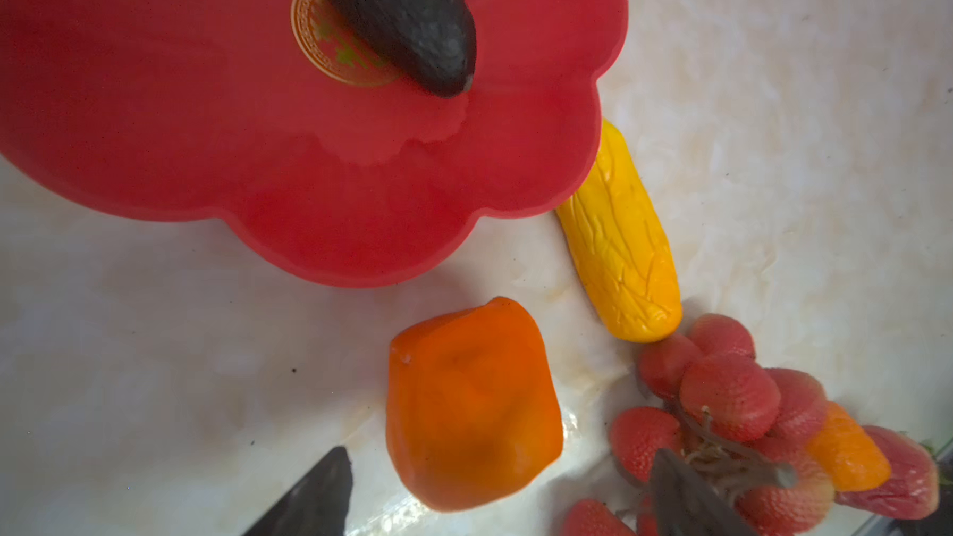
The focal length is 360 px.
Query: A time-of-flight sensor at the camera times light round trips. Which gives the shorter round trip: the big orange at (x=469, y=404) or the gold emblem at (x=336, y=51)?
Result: the big orange
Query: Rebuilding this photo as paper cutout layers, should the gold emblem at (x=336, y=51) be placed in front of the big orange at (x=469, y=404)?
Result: no
